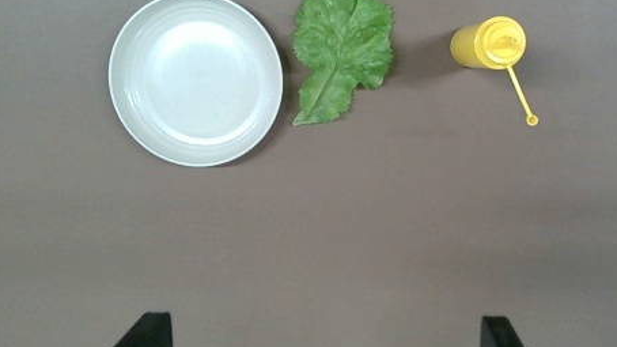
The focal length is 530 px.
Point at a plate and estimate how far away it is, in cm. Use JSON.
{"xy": [195, 65], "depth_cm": 61.5}
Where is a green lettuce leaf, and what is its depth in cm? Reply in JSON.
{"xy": [343, 25], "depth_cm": 59.3}
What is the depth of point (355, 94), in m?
0.627
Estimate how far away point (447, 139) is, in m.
0.633
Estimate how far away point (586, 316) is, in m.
0.666
